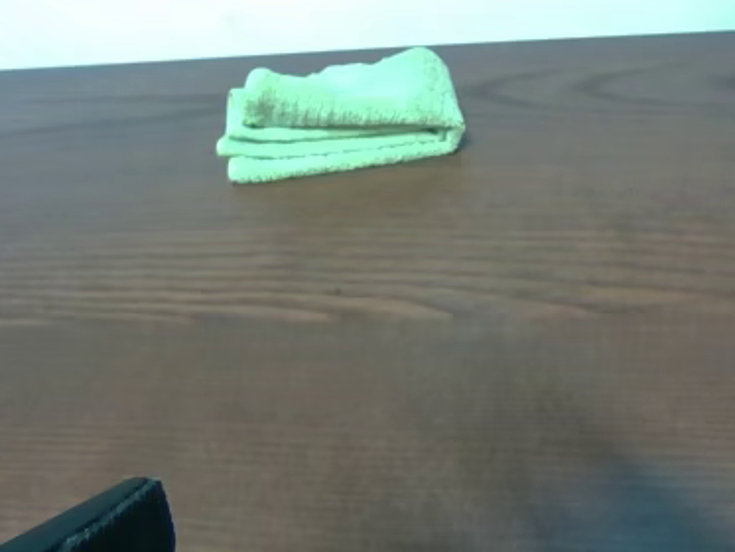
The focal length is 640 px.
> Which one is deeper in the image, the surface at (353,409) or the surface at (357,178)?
surface at (357,178)
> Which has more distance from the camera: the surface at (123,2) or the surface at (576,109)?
surface at (123,2)
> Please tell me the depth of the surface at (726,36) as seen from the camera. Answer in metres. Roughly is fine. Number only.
0.52
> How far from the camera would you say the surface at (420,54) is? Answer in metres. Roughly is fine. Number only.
0.47
